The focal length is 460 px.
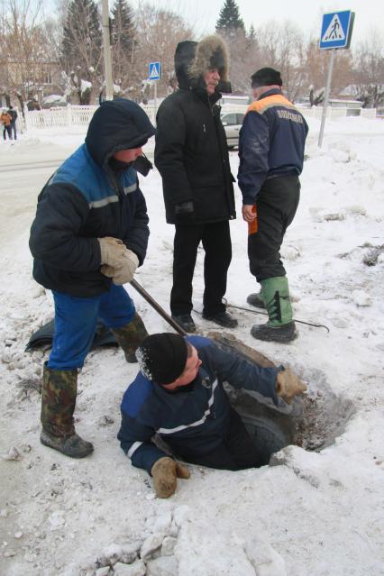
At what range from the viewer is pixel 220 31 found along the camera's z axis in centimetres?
6197

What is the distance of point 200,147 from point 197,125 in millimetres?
146

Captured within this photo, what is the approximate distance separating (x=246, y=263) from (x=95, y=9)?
3709 cm

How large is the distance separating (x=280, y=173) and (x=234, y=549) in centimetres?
247

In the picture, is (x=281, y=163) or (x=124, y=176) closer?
(x=124, y=176)

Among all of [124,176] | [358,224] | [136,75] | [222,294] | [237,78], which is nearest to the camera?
[124,176]

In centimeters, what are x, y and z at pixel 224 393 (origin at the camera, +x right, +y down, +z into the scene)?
(19, 62, 271)

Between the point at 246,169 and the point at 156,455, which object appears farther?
the point at 246,169

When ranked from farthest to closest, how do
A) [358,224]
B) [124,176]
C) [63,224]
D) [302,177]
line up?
[302,177] → [358,224] → [124,176] → [63,224]

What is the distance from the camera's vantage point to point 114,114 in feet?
6.86

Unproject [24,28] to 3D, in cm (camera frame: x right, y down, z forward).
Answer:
(-888, -1378, 2455)

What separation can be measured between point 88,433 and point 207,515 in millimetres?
984

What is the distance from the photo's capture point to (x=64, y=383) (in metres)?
2.41

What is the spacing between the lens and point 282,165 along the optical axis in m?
3.33

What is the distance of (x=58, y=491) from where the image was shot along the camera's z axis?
2.24 meters

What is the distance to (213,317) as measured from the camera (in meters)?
3.83

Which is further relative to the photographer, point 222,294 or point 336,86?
point 336,86

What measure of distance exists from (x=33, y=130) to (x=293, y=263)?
20.7 meters

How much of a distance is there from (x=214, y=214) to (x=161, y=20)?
112ft

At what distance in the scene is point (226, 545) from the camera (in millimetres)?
1835

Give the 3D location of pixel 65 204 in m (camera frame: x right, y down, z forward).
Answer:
(-0.57, -0.38, 2.08)

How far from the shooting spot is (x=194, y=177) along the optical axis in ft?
10.9

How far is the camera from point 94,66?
31562 mm
